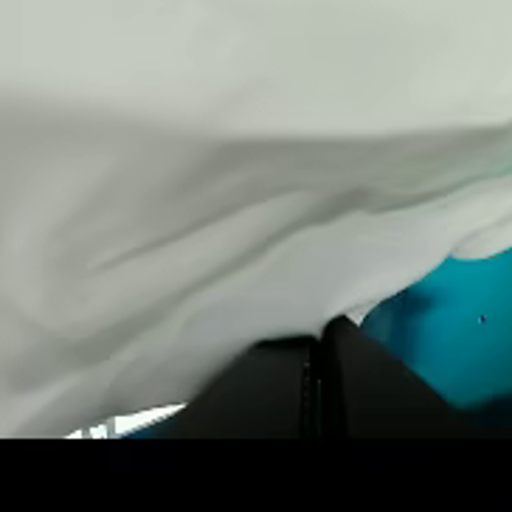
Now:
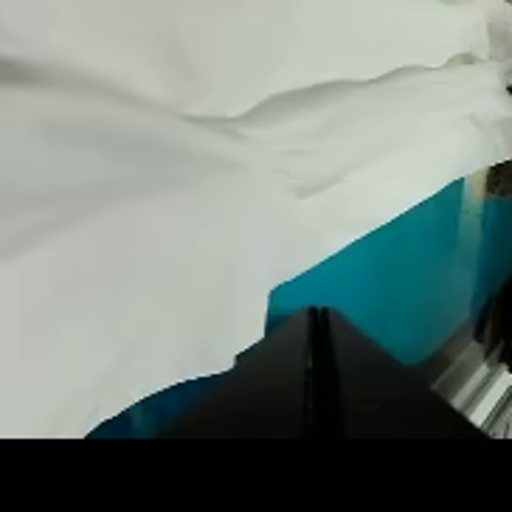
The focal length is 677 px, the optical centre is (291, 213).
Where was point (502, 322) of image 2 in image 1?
out of view
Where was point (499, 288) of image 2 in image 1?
out of view
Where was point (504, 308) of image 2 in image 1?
out of view
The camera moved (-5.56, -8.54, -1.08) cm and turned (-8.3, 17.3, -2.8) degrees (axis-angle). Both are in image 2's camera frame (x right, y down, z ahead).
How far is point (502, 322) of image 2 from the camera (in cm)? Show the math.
Match in image 1: out of view, so can't triangulate
Depth by eye ≈ 88.4 cm
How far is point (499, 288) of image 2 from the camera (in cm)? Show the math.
Match in image 1: out of view, so can't triangulate
Depth by eye ≈ 84.4 cm
